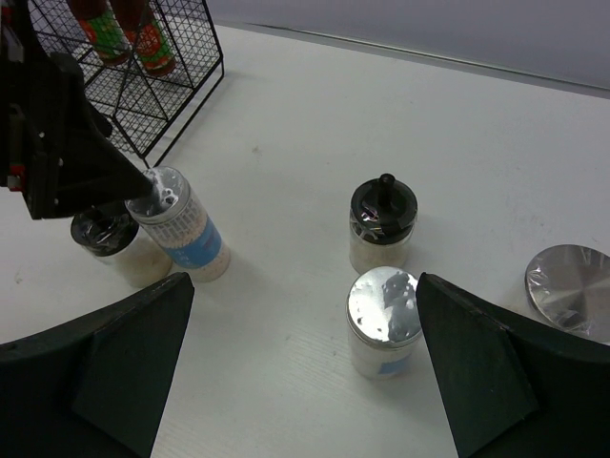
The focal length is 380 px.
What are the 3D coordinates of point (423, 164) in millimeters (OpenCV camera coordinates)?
(162, -84, 497)

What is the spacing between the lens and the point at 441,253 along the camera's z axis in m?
0.431

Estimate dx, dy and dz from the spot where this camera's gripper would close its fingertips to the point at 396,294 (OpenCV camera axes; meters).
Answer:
(0.066, 0.026, 0.113)

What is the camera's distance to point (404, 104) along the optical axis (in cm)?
55.7

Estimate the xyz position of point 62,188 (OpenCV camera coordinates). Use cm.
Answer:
(-15.3, -2.5, 23.8)

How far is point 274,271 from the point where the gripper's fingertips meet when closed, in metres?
0.299

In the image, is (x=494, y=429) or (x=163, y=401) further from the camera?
(x=163, y=401)

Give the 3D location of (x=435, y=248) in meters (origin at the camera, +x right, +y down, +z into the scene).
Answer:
(0.155, 0.024, 0.436)

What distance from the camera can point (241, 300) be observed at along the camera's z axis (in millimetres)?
432

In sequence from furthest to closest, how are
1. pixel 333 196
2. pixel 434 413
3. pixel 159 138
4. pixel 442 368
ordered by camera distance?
pixel 159 138 > pixel 333 196 > pixel 434 413 > pixel 442 368

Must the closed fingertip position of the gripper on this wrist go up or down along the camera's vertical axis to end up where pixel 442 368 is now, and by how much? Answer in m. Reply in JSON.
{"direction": "down", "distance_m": 0.024}

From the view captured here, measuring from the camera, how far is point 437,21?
0.579 meters

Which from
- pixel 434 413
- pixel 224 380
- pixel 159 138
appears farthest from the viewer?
pixel 159 138

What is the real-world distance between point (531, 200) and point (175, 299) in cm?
45.8

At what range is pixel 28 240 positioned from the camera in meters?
0.510

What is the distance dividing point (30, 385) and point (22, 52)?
0.211 metres

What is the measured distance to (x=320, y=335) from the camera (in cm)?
40.1

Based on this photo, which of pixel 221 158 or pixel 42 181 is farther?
pixel 221 158

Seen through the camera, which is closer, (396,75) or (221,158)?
(221,158)

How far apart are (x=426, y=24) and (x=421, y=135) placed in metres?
0.205

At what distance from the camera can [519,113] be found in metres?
0.523

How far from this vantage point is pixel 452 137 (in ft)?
1.688

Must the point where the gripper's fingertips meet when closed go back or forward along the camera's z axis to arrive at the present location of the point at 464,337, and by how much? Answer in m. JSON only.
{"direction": "back", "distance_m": 0.048}

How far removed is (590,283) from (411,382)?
18.8 cm

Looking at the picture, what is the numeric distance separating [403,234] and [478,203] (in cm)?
17.3

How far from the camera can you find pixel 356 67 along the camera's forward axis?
2.008ft
